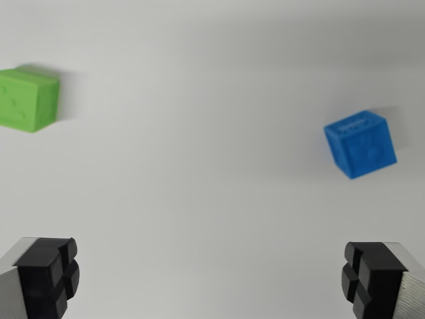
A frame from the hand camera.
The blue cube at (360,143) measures 6.7 cm across.
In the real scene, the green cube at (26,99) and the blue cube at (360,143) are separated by 36.5 cm, point to point.
